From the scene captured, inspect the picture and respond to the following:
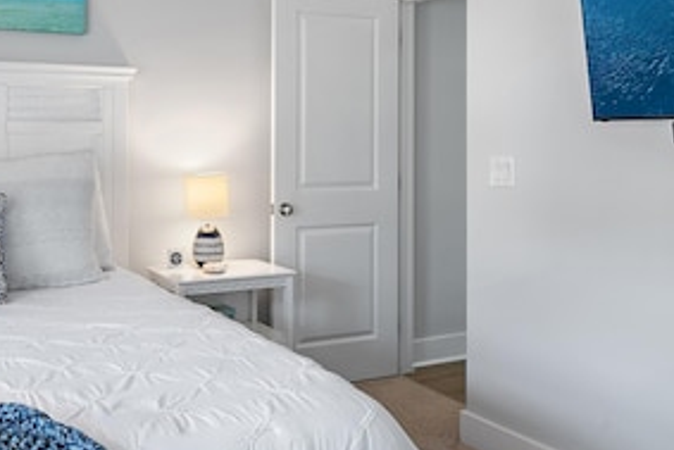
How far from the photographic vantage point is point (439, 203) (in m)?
4.38

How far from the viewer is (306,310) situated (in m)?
3.82

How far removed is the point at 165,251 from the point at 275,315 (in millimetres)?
622

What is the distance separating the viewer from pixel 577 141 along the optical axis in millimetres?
2739

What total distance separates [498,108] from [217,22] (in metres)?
1.46

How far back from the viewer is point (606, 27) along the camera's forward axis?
2461 mm

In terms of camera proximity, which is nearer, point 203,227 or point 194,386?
point 194,386

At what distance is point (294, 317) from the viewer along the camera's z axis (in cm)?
366

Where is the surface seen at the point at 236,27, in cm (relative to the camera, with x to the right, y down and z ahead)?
(-52, -102, 361)

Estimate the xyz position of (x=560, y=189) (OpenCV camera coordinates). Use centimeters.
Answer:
(81, -15, 282)

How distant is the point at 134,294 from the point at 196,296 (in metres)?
0.89

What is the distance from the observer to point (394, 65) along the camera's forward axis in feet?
13.0

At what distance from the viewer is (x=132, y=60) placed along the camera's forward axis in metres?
3.31

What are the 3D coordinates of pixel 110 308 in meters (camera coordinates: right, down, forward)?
(-0.74, 0.27, 2.31)

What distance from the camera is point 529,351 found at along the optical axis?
9.85 feet

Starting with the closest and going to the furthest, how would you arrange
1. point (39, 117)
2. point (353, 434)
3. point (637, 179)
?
point (353, 434) < point (637, 179) < point (39, 117)

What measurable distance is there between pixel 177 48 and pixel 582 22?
184cm

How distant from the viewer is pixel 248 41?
3656mm

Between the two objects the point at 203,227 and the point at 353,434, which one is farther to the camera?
the point at 203,227

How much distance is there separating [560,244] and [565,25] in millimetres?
805

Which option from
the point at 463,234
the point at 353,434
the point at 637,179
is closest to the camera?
the point at 353,434

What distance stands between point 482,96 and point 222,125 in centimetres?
129
